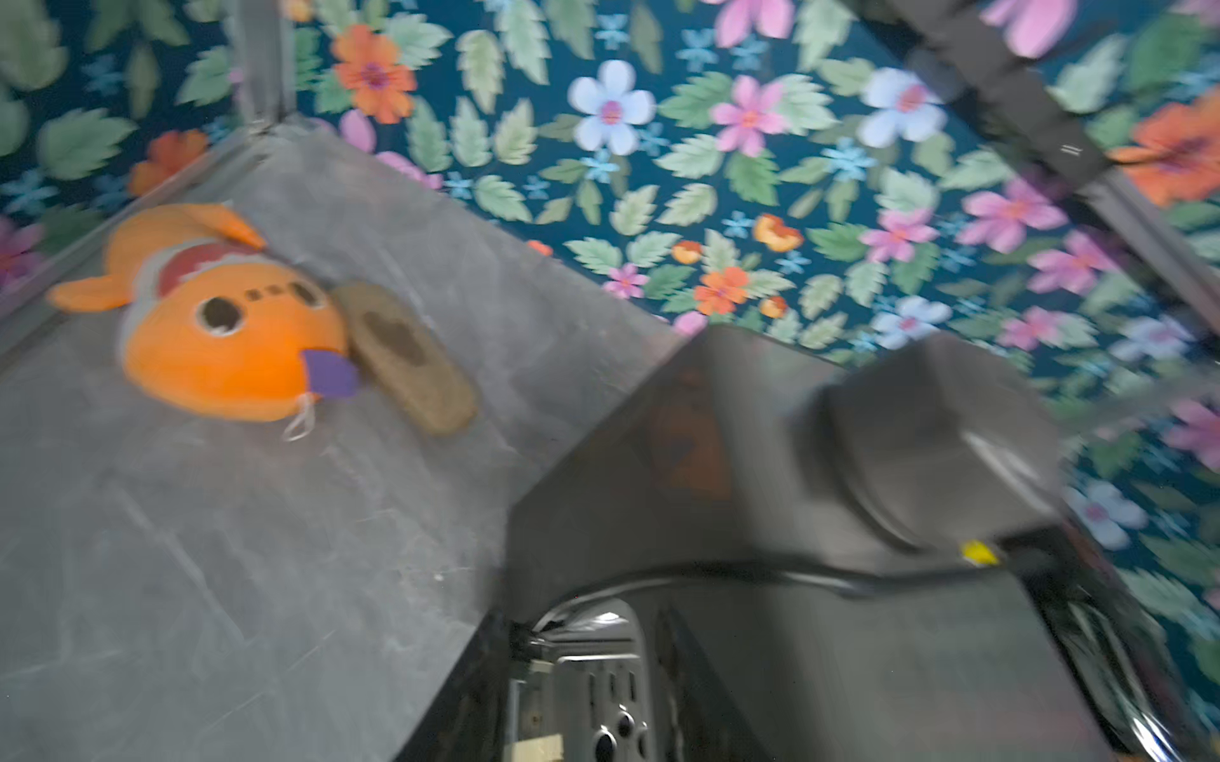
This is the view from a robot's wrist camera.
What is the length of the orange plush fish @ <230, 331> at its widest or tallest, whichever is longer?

The physical length of the orange plush fish @ <230, 331> comes to roughly 18.0 cm.

